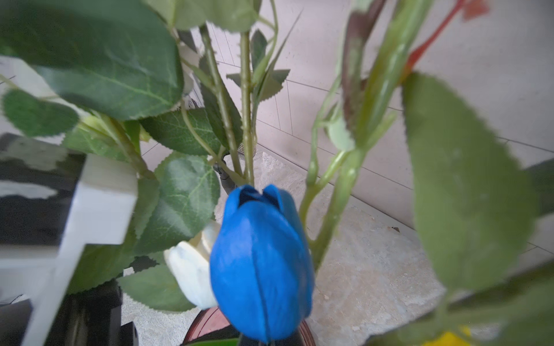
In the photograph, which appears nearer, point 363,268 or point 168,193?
point 168,193

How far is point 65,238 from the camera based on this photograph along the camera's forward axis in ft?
0.263

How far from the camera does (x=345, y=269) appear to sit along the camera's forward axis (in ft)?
1.132

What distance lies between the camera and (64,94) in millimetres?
78

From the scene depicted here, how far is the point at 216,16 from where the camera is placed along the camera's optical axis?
0.231 ft

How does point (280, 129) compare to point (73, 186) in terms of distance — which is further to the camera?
point (280, 129)

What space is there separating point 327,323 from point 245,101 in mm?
344

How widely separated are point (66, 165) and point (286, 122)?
0.345 m

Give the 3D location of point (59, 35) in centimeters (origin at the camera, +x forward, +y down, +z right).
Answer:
(7.1, -5.0, -7.7)

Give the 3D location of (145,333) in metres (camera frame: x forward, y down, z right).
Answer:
(0.352, 0.259, -0.226)

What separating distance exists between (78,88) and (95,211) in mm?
48

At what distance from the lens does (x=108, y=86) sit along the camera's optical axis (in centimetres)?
7.8

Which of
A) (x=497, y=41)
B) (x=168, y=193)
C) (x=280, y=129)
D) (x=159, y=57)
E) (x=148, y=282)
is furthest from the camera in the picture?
(x=280, y=129)

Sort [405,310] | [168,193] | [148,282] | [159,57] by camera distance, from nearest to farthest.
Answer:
[159,57], [168,193], [148,282], [405,310]

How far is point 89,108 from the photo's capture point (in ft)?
0.266

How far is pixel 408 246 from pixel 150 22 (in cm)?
42.9

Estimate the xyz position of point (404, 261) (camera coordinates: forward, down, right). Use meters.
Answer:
(0.332, 0.130, 0.231)

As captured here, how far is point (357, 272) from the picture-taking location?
33.8 centimetres

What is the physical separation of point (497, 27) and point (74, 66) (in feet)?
0.906

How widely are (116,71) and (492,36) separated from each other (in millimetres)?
264

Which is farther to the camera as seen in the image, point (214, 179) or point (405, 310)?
point (405, 310)

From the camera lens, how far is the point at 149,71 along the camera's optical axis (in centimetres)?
7.8

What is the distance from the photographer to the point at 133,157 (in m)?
0.102
